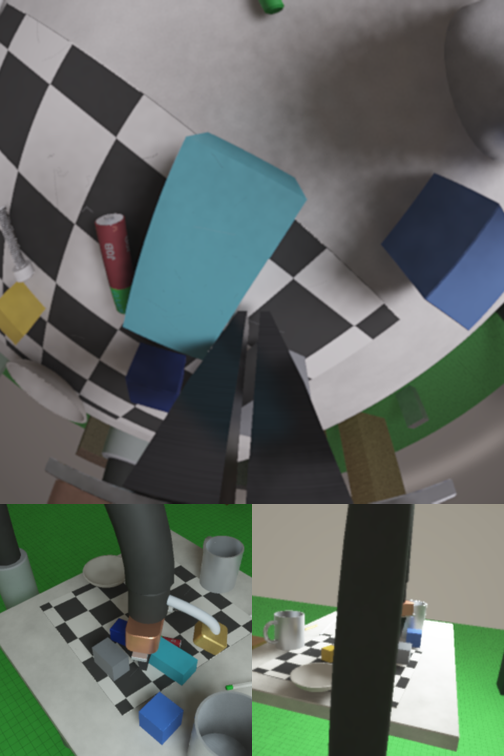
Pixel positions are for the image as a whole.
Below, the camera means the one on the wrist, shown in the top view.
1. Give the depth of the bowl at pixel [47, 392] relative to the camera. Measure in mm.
The bowl at pixel [47, 392] sits about 208 mm away.
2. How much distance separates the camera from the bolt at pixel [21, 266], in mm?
The camera is 117 mm from the bolt at pixel [21, 266].
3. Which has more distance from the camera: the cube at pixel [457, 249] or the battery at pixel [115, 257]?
The battery sits farther back.
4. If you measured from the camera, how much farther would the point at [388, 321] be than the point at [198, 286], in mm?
Around 48 mm deeper.
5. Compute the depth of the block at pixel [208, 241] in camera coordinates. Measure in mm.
The depth is 81 mm.
